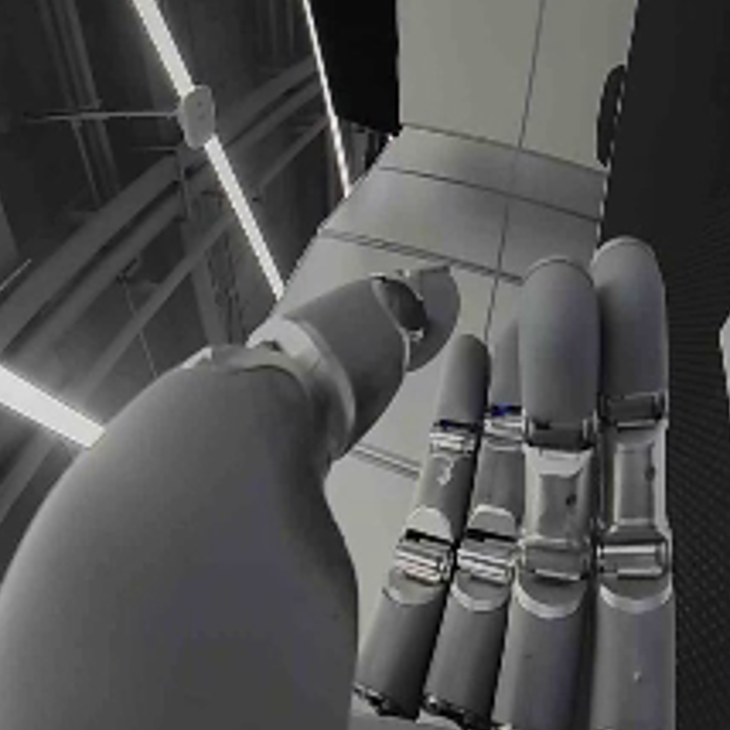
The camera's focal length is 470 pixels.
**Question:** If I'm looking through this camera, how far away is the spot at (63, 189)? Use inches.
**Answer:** 95.3 inches.

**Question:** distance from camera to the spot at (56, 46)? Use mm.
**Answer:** Estimated at 2060 millimeters.

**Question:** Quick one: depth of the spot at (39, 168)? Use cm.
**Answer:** 222.3 centimeters from the camera.

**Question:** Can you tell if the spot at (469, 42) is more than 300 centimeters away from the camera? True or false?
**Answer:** False

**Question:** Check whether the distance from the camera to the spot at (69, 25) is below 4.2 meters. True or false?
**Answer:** True

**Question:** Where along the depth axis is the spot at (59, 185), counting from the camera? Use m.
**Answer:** It's roughly 2.387 meters from the lens.

